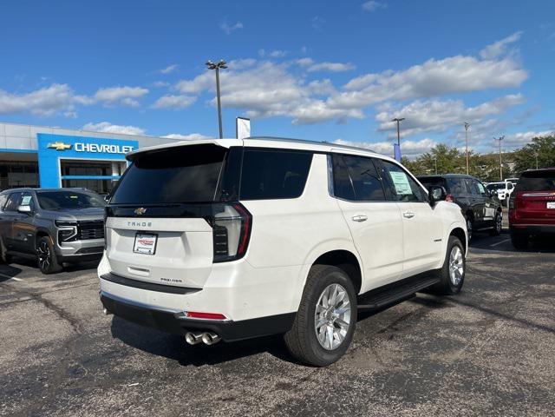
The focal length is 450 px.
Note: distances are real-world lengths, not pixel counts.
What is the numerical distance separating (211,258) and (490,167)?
84.7m

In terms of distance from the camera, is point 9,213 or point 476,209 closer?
point 9,213

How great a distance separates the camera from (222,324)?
312cm

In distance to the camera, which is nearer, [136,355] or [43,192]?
[136,355]

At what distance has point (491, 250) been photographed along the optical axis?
407 inches

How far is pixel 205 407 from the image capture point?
3160 millimetres

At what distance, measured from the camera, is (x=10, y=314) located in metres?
5.83

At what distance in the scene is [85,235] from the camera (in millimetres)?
8641

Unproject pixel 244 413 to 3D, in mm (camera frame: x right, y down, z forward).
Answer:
(-223, 1400, 3061)

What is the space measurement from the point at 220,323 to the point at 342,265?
55.9 inches

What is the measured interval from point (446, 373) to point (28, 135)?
3816 centimetres

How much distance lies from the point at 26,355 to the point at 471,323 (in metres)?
4.58

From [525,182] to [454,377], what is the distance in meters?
7.69

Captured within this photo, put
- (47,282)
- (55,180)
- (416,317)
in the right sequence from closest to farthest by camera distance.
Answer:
(416,317) < (47,282) < (55,180)

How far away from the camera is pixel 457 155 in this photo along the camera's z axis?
73062 mm

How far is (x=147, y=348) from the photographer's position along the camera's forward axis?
4383mm

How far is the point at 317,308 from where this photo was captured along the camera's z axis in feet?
12.1

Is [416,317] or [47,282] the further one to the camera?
[47,282]

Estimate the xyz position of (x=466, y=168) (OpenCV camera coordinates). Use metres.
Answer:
(27.23, -5.79, 64.12)

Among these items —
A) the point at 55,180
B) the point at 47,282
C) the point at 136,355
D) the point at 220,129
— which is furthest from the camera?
the point at 55,180

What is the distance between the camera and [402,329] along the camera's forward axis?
4.71 m

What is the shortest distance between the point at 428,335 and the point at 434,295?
1783 mm

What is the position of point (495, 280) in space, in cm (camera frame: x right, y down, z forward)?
(344, 113, 704)
